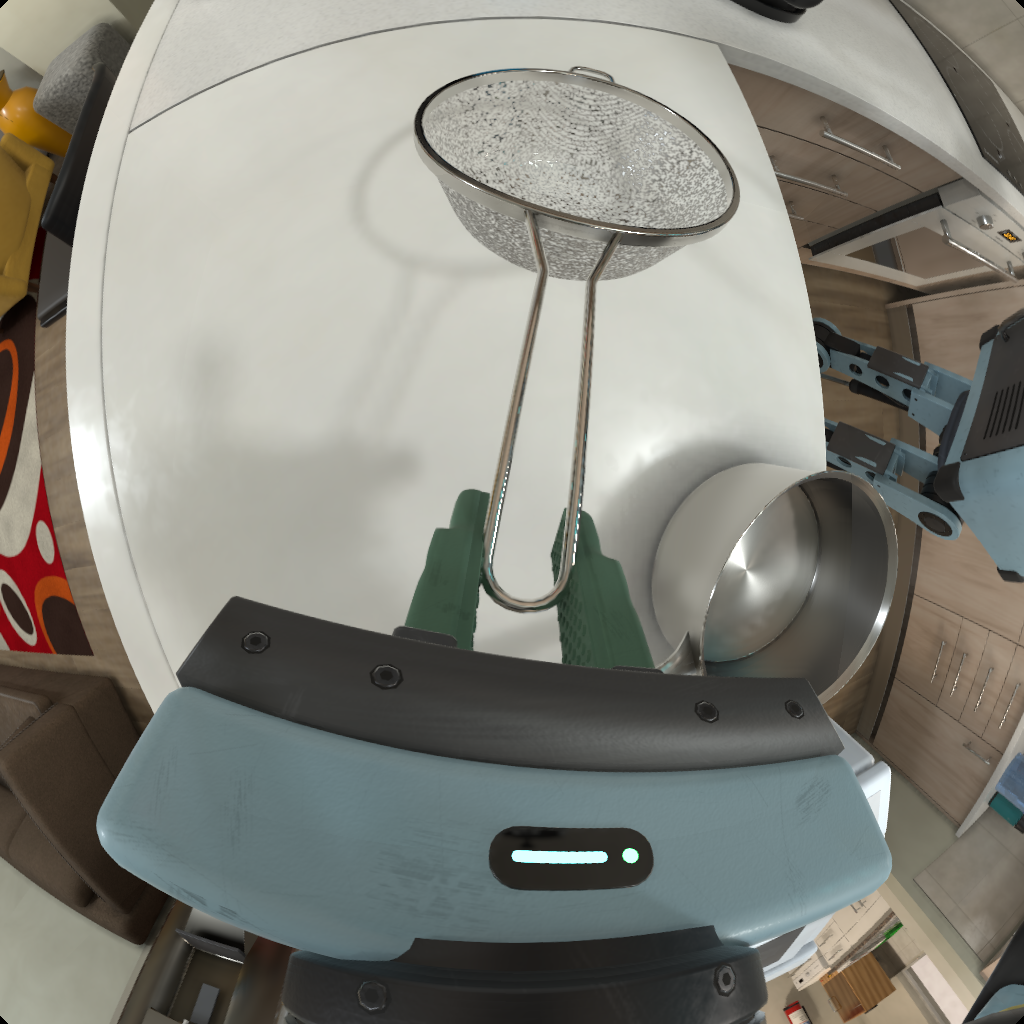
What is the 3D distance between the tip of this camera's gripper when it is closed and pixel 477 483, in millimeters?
136

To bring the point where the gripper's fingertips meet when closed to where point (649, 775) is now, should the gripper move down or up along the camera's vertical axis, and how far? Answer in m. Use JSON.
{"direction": "down", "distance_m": 0.031}

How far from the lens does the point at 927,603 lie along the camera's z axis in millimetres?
1181

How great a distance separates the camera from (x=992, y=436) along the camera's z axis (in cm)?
29.4

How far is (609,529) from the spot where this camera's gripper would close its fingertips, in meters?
0.158

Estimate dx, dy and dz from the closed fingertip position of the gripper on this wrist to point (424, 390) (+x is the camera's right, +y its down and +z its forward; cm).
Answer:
(-6.0, -8.3, 11.7)

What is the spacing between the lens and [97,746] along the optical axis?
38.84 inches

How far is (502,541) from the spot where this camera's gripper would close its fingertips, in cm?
14.1

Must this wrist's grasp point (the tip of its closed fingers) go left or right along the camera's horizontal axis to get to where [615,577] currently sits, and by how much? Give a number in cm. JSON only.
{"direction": "right", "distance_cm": 2.5}

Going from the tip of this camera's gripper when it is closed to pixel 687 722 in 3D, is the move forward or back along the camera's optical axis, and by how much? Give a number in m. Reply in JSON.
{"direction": "back", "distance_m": 0.095}

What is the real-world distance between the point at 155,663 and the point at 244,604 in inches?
15.42

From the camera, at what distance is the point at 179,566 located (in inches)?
10.90

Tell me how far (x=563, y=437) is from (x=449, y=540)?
0.185 m

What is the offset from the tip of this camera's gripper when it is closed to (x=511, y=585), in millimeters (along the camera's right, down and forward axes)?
(-4, 47, 146)

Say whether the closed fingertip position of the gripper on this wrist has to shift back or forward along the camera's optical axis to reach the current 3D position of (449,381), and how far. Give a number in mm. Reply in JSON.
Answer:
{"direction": "forward", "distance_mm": 117}

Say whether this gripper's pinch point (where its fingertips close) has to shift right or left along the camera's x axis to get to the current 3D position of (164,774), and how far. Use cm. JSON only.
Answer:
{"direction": "left", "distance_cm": 4.3}

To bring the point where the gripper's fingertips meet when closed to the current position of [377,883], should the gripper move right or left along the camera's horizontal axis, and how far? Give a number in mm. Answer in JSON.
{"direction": "left", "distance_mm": 17}

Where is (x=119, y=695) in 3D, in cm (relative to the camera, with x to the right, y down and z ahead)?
(-175.6, 82.1, 124.3)

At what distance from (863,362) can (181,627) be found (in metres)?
1.119

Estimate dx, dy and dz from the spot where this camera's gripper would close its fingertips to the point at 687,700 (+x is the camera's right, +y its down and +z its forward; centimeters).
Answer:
(2.5, 2.7, -9.0)
